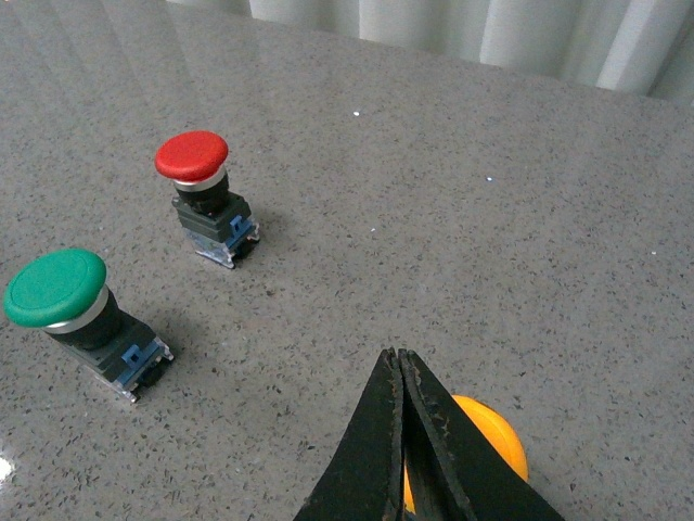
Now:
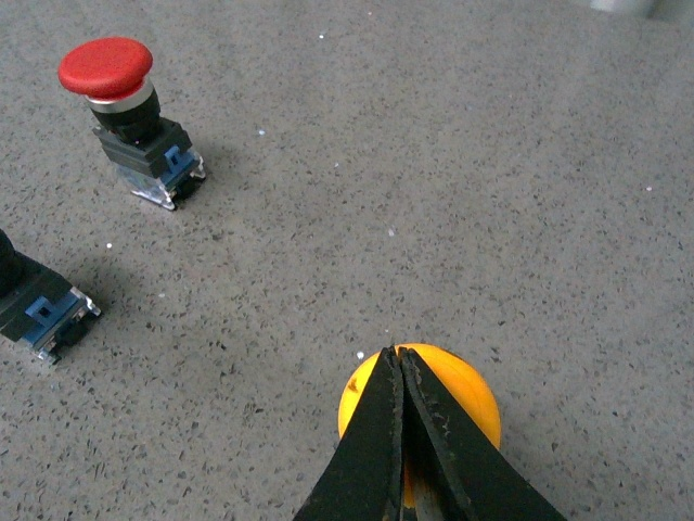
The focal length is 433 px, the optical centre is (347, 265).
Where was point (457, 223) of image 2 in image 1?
[480, 283]
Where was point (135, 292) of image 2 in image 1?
[201, 340]
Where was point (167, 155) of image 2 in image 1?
[232, 223]
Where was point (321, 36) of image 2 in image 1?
[356, 113]
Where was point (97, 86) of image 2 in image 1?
[185, 172]
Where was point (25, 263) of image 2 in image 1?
[123, 316]
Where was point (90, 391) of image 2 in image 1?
[166, 427]
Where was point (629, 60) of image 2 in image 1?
[632, 134]
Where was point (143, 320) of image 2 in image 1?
[209, 365]
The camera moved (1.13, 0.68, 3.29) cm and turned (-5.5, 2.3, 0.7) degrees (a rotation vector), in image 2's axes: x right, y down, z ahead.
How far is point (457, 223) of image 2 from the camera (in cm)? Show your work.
Match in image 1: (480, 283)
Lens distortion: small
Without the rotation = (480, 283) rotated by (5.5, -2.3, -0.7) degrees = (461, 240)
Parallax in y = 240 - 223 = 17 px
Pixels from centre = 240 - 265 = -25 px
Depth = (focal length * move down - pixels from centre * move ahead) / parallax = (433 * 0.68 - (-25) * 3.29) / 17 = (294.44 - (-82.25)) / 17 = 376.69 / 17 = 22.2 cm
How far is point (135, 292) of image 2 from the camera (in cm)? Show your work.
Match in image 1: (201, 340)
Lens distortion: small
Without the rotation = (201, 340) rotated by (5.5, -2.3, -0.7) degrees = (184, 300)
Parallax in x = 184 - 135 = 49 px
Pixels from centre = 184 - 347 = -163 px
Depth = (focal length * move right - pixels from centre * move ahead) / parallax = (433 * 1.13 - (-163) * 3.29) / 49 = (489.29 - (-536.27)) / 49 = 1025.56 / 49 = 20.9 cm
